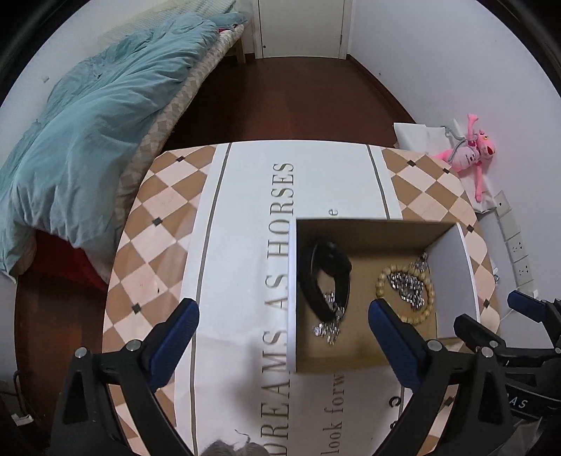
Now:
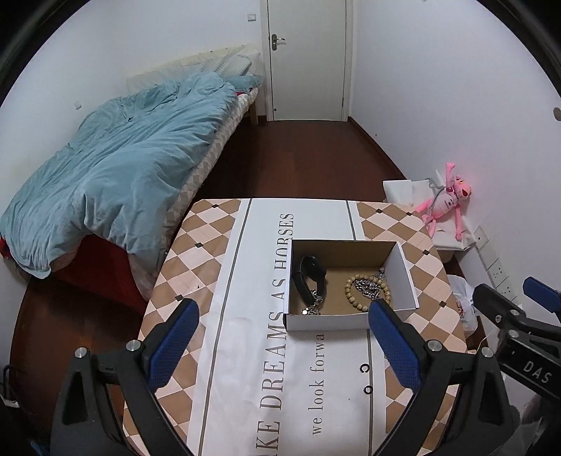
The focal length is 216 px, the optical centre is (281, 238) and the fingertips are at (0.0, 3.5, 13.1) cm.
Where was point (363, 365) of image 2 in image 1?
[393, 398]
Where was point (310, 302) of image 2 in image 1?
[326, 319]
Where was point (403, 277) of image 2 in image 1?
[461, 273]
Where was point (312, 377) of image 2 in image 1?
[327, 419]
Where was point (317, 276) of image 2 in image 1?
[335, 270]
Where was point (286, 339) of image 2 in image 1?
[291, 373]
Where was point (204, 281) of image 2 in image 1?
[166, 282]
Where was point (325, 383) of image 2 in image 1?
[344, 425]
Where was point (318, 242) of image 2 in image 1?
[341, 220]
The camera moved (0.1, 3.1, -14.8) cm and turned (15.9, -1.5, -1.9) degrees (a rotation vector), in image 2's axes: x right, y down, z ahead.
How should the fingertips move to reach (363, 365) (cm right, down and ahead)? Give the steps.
In image 1: (393, 398)
Lens distortion: too large to triangulate
Depth ~ 25.1 cm
Right of the camera ~ 11.7 cm
Down from the camera ~ 18.0 cm
From the fingertips = (right, down, depth) - fingertips = (11.7, 18.0, 25.1) - (0.0, 3.5, 13.1) = (11.7, 14.5, 12.0) cm
Between the fingers? no
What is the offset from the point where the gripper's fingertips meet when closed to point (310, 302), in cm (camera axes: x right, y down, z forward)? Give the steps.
In image 1: (326, 319)
Lens distortion: small
Without the rotation = (326, 319) rotated by (-15.9, 1.5, 1.9) degrees = (336, 400)
Parallax in y = 400 - 302 = 98 px
Pixels from centre = 400 - 238 = 162 px
Depth = (focal length * move down - pixels from centre * move ahead) / parallax = (216 * 3.1 - 162 * (-14.8)) / 98 = (669.6 - (-2397.6)) / 98 = 3067.2 / 98 = 31.3 cm
Right of the camera ~ 4.3 cm
Down from the camera ~ 9.7 cm
From the fingertips = (right, down, depth) - fingertips = (4.3, 9.7, 31.3) - (0.0, 3.5, 13.1) = (4.3, 6.2, 18.2) cm
Between the fingers? no
